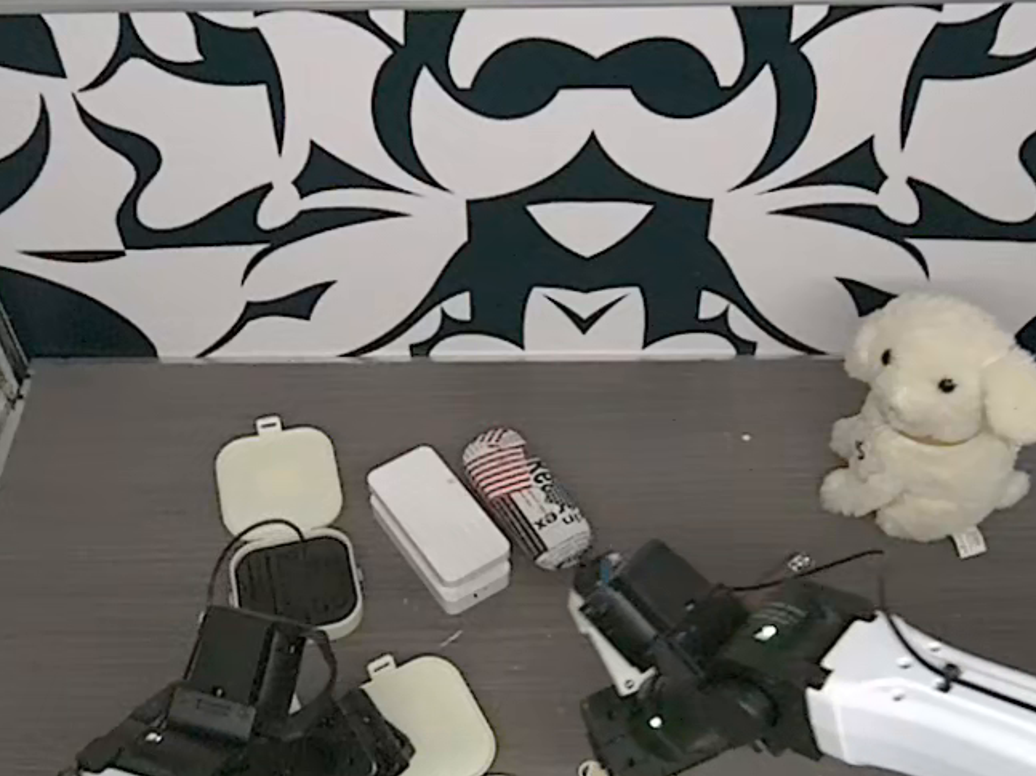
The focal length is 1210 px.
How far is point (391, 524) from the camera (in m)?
1.057
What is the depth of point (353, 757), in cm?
78.1
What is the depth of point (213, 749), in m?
0.640
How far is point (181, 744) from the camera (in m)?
0.638
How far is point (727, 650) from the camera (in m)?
0.626
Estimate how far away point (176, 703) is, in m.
0.689
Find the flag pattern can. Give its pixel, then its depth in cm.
(551, 525), 106.2 cm
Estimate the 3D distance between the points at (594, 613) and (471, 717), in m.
0.301
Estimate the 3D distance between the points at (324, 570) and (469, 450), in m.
0.177
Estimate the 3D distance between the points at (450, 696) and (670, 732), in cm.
28.8
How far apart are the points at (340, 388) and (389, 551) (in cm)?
26.2
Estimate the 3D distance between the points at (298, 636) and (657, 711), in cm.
21.8
